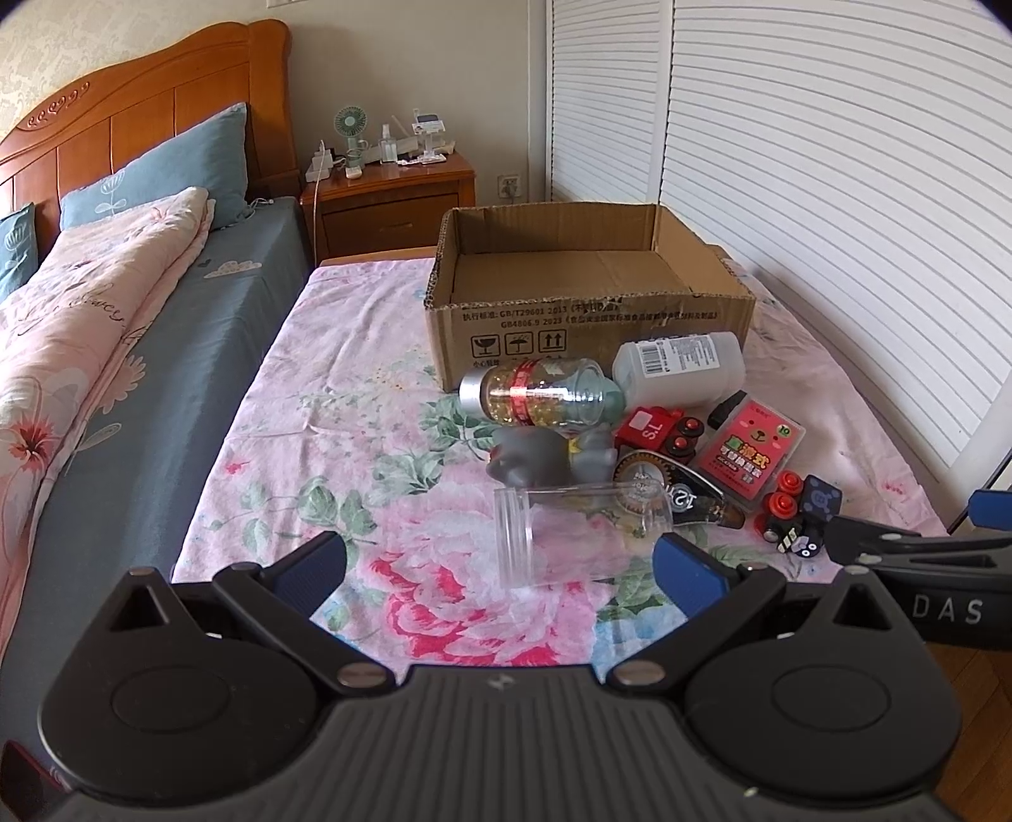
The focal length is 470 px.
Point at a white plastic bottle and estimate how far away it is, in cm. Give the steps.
Position in the image: (669, 372)
Edge pixels: (674, 337), (682, 408)
Span in the image = sqrt((682 - 674)^2 + (408 - 337)^2) = 71 px
True span ≈ 4.9 cm
Distance from the camera = focal length * true span / span in the image = 470 * 4.9 / 71 = 32.4 cm
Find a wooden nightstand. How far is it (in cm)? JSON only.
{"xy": [395, 207], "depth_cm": 115.4}
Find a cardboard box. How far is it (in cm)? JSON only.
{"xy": [539, 278], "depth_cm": 48.6}
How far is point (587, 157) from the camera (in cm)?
118.4
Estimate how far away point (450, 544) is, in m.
0.273
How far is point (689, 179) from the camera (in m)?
0.745
